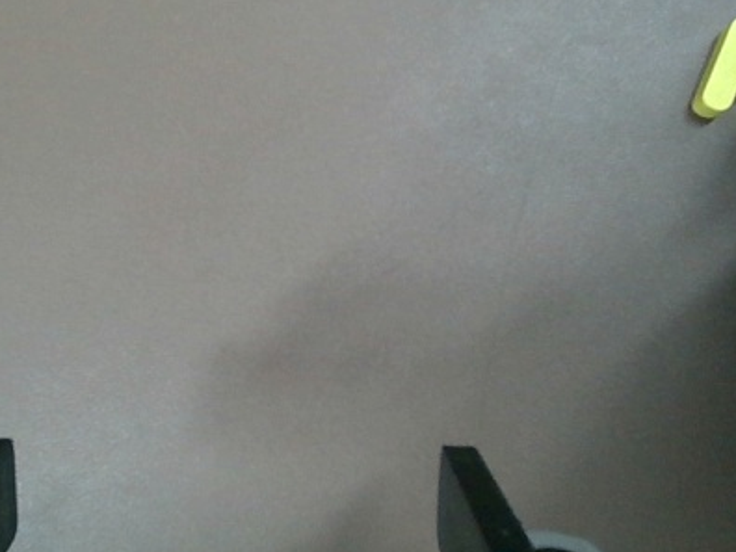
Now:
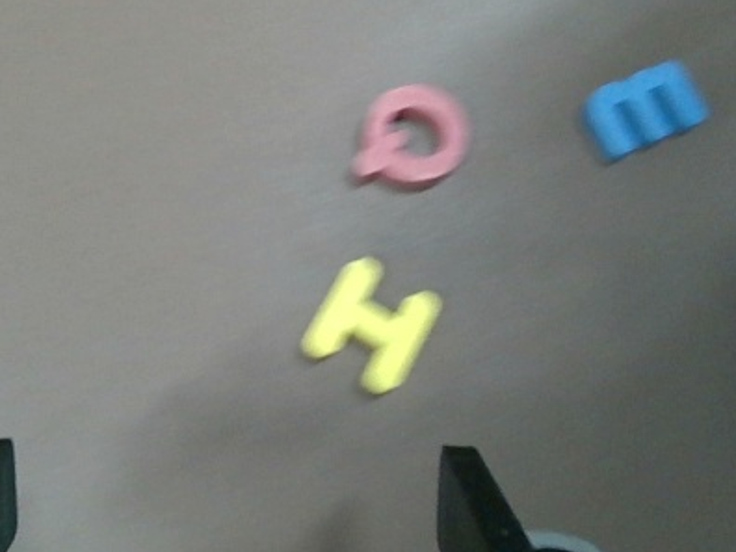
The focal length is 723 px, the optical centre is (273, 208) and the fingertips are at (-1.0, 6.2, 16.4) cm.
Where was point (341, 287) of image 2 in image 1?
[721, 48]
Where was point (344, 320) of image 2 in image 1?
[730, 78]
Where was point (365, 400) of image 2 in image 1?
out of view
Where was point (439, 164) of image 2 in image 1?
out of view
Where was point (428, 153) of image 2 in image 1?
out of view
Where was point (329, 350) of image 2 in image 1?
[721, 107]
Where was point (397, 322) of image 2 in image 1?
out of view
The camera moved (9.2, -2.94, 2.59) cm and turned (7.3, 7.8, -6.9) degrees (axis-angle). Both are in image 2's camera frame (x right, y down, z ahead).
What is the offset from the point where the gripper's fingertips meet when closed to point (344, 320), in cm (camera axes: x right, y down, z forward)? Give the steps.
Same point in image 1: (730, 78)
Lens distortion: small
Without the rotation = (730, 78) rotated by (-7.3, -7.8, 6.9) degrees = (605, 223)
Parallax in x = 605 - 344 = 261 px
Pixels from centre = 605 - 273 = 332 px
Depth = (focal length * move right - pixels from centre * move ahead) / parallax = (723 * 9.2 - 332 * 2.59) / 261 = (6651.6 - 859.88) / 261 = 5791.72 / 261 = 22.2 cm
Right of the camera = (x - centre x) * depth / focal length = (344 - 273) * 22.2 / 723 = 2.2 cm
Down from the camera = (y - centre y) * depth / focal length = (320 - 208) * 22.2 / 723 = 3.4 cm
Offset = (right, down, depth) - fingertips = (2.2, 3.4, 22.2) - (-1.0, 6.2, 16.4) = (3.2, -2.8, 5.8) cm
Is that point where the fingertips would close? no
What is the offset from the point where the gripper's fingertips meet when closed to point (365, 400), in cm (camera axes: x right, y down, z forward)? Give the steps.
Same point in image 1: out of view, so can't triangulate
Estimated depth ~ 21.5 cm
Right of the camera = (x - centre x) * depth / focal length = (365 - 273) * 21.5 / 723 = 2.7 cm
Down from the camera = (y - centre y) * depth / focal length = (400 - 208) * 21.5 / 723 = 5.7 cm
Offset = (right, down, depth) - fingertips = (2.7, 5.7, 21.5) - (-1.0, 6.2, 16.4) = (3.7, -0.5, 5.1) cm
Is that point where the fingertips would close? no
